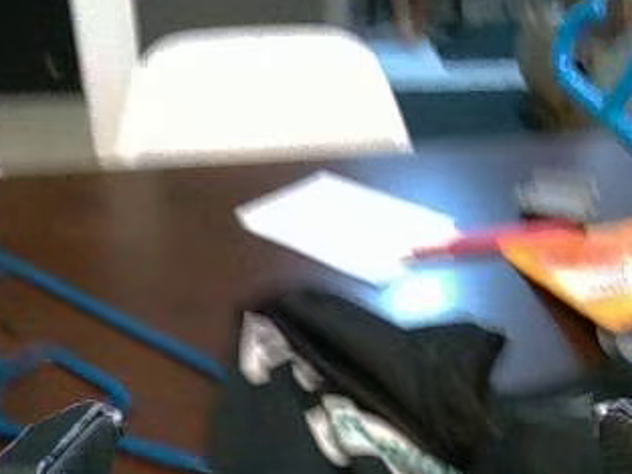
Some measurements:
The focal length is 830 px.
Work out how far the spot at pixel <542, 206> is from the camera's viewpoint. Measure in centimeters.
63.9 centimeters
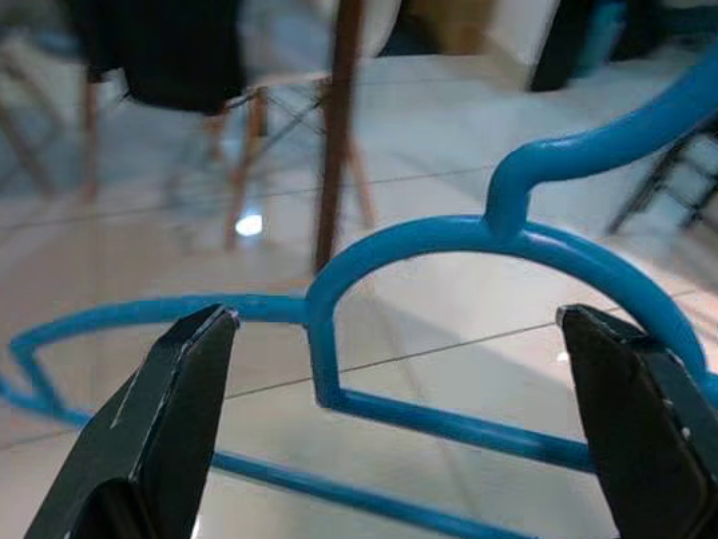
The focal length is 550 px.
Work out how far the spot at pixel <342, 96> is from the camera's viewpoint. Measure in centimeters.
86.1 centimeters
